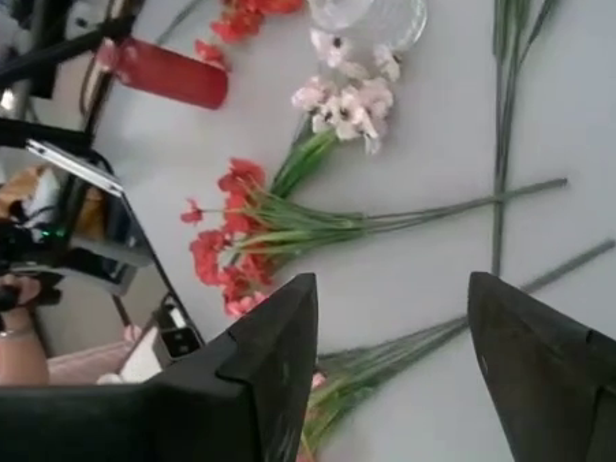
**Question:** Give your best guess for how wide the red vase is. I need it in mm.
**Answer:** 50 mm

